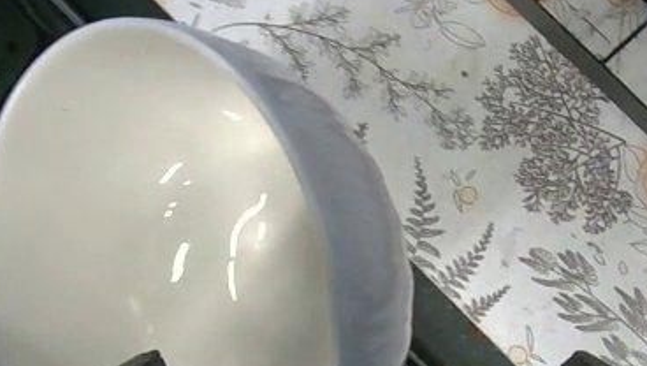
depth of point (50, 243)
0.20 m
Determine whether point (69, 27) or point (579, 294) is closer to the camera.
point (579, 294)
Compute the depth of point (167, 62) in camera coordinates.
0.18 m
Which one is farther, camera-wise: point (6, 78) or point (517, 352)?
point (6, 78)
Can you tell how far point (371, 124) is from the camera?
0.34 m
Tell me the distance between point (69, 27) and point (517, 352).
0.27 m
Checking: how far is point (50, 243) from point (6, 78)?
0.22 m
